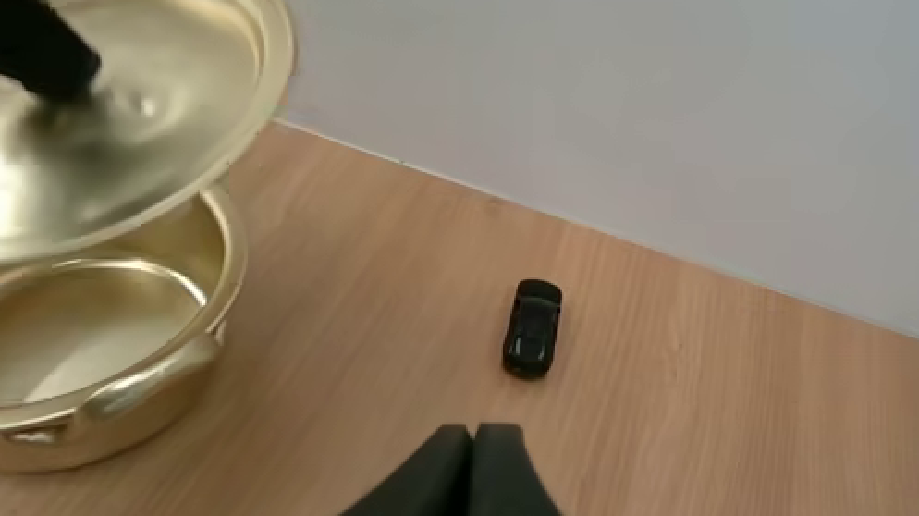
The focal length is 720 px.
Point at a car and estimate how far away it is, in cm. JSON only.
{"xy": [531, 330], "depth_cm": 39.3}
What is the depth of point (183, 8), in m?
0.28
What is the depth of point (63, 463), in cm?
29.9
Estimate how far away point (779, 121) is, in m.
0.40
